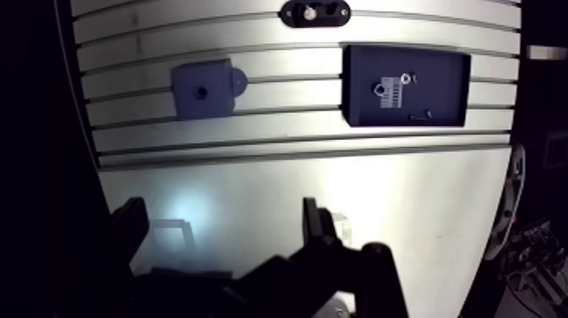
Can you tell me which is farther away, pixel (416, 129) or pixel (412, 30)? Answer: pixel (416, 129)
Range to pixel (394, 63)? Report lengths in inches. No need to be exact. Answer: ~18 inches
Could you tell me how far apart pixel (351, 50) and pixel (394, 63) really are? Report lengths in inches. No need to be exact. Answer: ~3 inches
